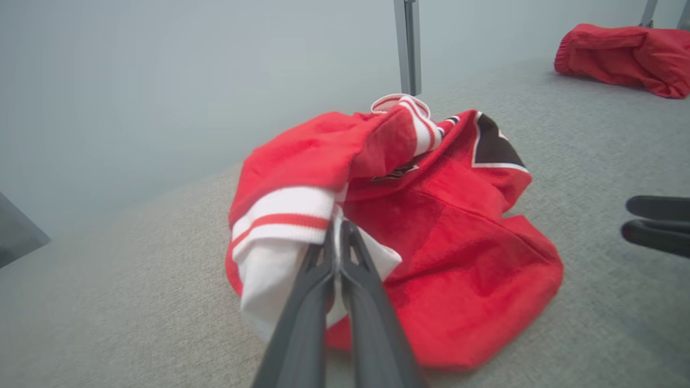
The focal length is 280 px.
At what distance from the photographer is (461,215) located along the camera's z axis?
151 millimetres

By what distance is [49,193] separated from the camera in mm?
569

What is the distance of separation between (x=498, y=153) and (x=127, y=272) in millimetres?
316

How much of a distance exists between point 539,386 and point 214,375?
0.174 metres

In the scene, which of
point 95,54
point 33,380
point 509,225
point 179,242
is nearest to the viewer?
point 509,225

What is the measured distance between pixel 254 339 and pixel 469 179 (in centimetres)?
16.3

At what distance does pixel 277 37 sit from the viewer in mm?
605

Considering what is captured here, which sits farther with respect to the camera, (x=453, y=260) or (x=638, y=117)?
(x=638, y=117)

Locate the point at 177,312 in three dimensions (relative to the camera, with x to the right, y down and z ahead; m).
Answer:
(-0.122, 0.086, 0.192)

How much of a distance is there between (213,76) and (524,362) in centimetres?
67.6

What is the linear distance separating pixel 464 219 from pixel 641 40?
350 millimetres

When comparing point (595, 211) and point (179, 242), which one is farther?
point (179, 242)

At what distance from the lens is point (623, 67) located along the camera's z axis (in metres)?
0.325

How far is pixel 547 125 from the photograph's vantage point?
288mm

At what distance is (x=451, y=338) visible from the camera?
13.3 centimetres

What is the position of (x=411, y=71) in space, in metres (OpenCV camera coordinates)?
(0.176, -0.331, 0.768)

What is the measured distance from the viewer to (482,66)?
0.838m

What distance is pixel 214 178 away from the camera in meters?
0.369

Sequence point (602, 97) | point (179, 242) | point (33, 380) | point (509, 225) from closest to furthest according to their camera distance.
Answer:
point (509, 225)
point (33, 380)
point (179, 242)
point (602, 97)

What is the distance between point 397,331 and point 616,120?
35.1 centimetres

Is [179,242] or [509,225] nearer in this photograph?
[509,225]

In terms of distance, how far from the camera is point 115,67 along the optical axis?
518 millimetres

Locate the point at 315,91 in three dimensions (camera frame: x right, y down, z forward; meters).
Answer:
(-0.075, -0.251, 0.690)
